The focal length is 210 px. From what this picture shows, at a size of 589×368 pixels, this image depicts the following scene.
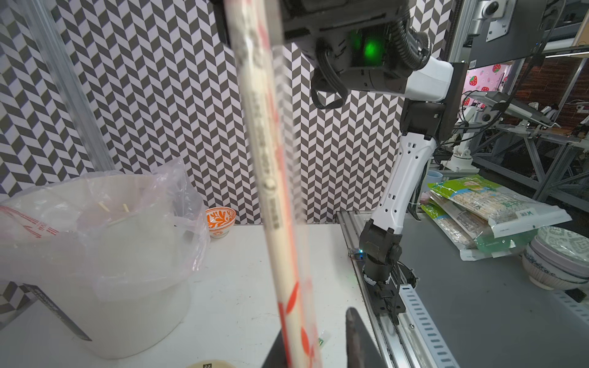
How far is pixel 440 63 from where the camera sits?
12.72 inches

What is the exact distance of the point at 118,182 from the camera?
376mm

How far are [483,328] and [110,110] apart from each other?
1.010 meters

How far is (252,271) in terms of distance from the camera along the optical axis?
20.47 inches

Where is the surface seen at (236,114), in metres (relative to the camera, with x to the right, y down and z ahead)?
(-0.222, -0.226, 0.596)

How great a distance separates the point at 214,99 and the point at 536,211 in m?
0.904

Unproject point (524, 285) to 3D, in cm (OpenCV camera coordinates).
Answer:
(51.8, 19.9, 50.2)

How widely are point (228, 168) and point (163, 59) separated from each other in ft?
0.983

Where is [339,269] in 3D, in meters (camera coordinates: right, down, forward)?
(0.070, 0.174, 0.536)

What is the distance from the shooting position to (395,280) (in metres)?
0.493

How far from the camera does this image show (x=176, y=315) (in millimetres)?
391

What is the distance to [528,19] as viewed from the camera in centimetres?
43.5

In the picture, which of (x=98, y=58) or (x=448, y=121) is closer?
(x=448, y=121)

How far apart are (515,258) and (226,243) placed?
2.713 ft

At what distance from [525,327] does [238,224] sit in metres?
0.750

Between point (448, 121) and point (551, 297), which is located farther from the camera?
point (551, 297)

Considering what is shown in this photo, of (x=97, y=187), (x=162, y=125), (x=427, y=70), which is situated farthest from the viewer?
(x=162, y=125)

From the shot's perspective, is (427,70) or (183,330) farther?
(183,330)

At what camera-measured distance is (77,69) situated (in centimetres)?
51.0

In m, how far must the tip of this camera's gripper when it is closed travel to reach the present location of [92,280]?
0.307

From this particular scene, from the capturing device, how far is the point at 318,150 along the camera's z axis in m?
0.663

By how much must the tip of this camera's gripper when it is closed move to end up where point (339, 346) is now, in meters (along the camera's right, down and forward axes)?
(0.048, 0.207, 0.286)

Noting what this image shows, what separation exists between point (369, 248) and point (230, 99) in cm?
52.0

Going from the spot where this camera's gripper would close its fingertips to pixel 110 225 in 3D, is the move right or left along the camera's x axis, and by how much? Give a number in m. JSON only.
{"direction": "left", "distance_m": 0.250}

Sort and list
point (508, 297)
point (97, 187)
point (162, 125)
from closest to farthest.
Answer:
point (97, 187), point (508, 297), point (162, 125)

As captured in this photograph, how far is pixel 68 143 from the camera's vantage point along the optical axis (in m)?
0.519

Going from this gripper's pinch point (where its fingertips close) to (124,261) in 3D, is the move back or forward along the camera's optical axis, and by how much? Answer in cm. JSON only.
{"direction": "forward", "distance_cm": 17.2}
